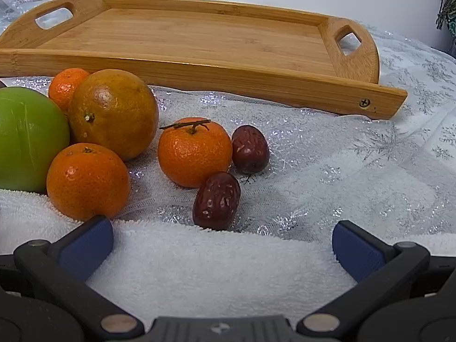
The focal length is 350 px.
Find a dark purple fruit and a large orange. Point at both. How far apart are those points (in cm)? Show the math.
Dark purple fruit: pixel (214, 210), depth ≈ 15.7 cm
Large orange: pixel (113, 111), depth ≈ 17.7 cm
Difference in the image plane ≈ 7.2 cm
Depth difference = 17.7 − 15.7 = 2.0 cm
Straight-line distance = √(difference in the image plane² + depth difference²) = √(7.2² + 2.0²) = 7.5 cm
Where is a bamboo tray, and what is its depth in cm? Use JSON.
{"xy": [276, 54], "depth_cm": 32.7}
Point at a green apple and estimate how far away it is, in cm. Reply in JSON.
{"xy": [20, 130], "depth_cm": 14.9}
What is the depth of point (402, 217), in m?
0.168
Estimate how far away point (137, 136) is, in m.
0.184
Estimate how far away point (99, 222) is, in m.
0.130
